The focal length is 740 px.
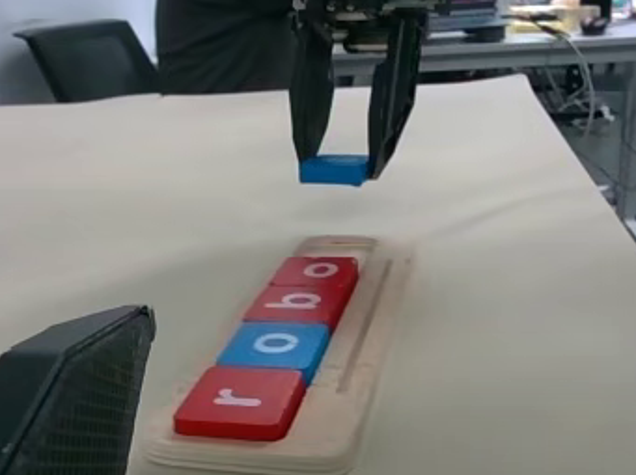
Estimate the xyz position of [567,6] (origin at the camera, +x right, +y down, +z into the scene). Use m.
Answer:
(0.461, -0.426, 1.354)

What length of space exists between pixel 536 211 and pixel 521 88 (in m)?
0.319

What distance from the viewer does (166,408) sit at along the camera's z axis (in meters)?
0.210

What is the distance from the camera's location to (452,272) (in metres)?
0.298

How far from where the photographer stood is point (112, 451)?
0.083 metres

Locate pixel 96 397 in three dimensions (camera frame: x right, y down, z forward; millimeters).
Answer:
(-24, 17, 79)

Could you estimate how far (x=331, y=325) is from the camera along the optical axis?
9.48 inches

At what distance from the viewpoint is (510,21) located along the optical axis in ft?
4.448

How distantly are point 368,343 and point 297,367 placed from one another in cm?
3.1

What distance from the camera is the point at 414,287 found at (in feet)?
0.948

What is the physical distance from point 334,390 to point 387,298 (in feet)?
0.222

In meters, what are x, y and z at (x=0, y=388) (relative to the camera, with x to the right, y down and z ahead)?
(-0.030, 0.014, 0.070)

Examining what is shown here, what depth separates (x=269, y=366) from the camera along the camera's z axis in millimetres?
214

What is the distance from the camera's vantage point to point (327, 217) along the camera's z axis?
0.353m

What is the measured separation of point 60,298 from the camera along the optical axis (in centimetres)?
30.3
